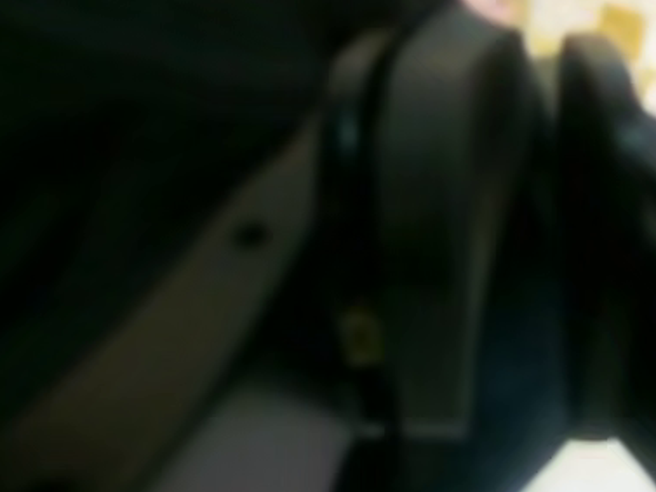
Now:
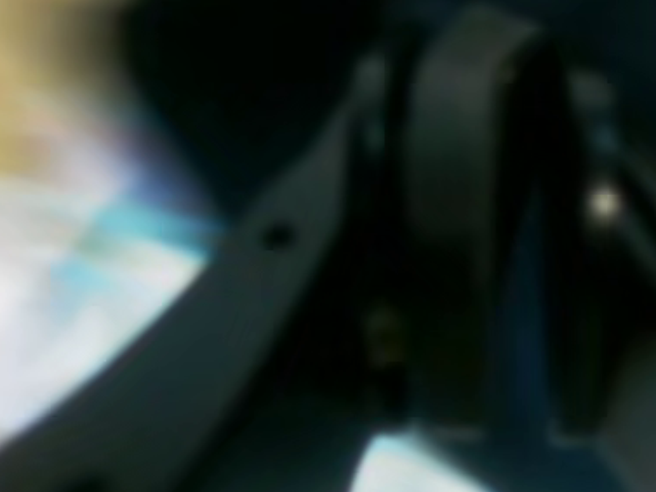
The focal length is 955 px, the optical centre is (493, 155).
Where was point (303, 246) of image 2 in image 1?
on the gripper
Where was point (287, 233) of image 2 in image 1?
on the gripper
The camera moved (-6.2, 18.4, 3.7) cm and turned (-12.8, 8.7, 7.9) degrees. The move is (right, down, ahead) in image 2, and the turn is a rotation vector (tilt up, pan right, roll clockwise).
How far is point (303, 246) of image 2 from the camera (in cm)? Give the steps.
In image 1: it moves with the camera, so can't triangulate
Estimated depth ≈ 8.2 cm
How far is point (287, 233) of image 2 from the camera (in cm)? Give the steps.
In image 1: it moves with the camera, so can't triangulate
Estimated depth ≈ 8.6 cm
